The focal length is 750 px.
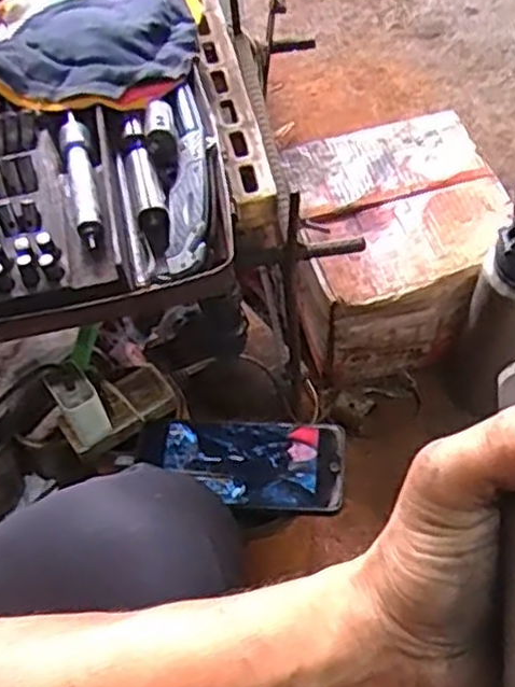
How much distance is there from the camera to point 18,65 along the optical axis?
22.71 inches

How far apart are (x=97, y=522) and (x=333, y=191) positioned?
54.0cm

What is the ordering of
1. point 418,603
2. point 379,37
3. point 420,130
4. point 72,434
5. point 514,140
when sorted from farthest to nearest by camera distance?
point 379,37
point 514,140
point 420,130
point 72,434
point 418,603

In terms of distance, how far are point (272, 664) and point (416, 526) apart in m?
0.071

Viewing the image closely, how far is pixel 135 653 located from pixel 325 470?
0.329 metres

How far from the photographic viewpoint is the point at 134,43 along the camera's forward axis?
60.3cm

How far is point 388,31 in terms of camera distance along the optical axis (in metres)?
1.211

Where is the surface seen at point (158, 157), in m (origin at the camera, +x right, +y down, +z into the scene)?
(-0.070, -0.131, 0.549)

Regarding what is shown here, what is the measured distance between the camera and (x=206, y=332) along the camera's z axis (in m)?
0.804

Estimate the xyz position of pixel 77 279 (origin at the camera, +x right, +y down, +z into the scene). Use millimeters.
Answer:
(-114, -40, 483)

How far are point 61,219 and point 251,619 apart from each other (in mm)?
332

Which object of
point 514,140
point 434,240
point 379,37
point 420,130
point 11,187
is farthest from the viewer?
point 379,37

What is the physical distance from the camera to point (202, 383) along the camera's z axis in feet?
2.326

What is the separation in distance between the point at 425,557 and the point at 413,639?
0.031 m

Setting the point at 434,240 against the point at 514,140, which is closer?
the point at 434,240

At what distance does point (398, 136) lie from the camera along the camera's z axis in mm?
837

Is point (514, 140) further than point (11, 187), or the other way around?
point (514, 140)

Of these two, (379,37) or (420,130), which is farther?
(379,37)

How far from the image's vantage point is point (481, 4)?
123.7 cm

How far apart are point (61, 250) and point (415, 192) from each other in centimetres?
43.3

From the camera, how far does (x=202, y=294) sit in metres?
0.495

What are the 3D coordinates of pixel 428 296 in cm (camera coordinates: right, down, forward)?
(17.0, -4.6, 74.9)

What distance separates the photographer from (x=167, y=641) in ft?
0.860
